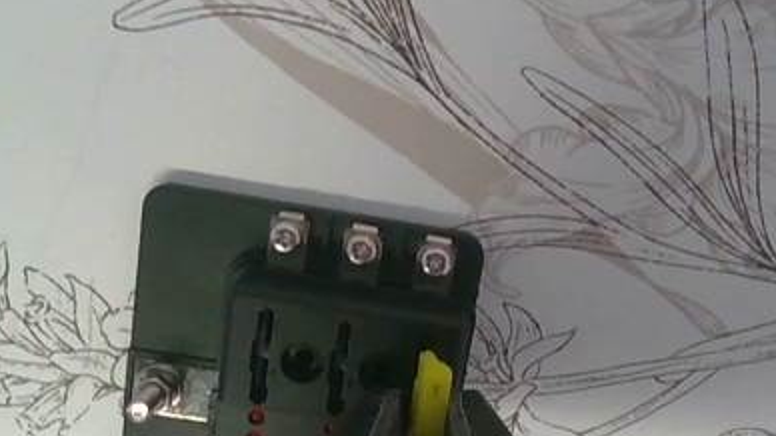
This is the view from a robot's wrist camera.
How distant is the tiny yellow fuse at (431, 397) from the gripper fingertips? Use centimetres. 0.6 cm
